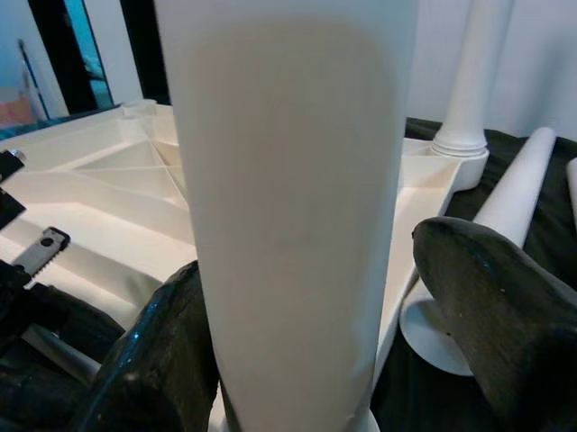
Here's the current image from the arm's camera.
| depth at the point at <182, 340> (mm) | 61 |
| range to the point at <297, 107> (mm) | 54 |
| viewer distance to the point at <210, 379> (mm) | 68 |
| the point at <452, 246> range from camera (mm) | 76 |
| the point at <279, 383> camera range (mm) | 68 |
| the point at <174, 285> distance from the point at <452, 246> (mm) | 57 |
| the point at <180, 355> ↔ the point at <297, 107> distance (mm) | 44 |
